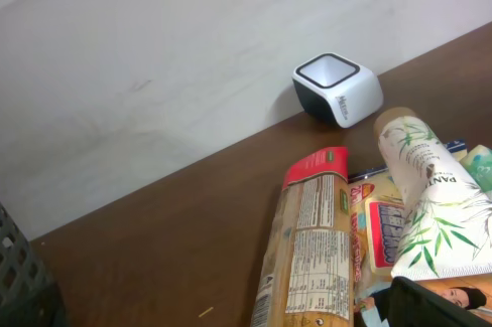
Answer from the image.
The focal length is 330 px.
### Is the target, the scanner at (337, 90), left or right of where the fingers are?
The scanner at (337, 90)? right.

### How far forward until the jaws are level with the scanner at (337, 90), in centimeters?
Looks like 41.5 centimeters.

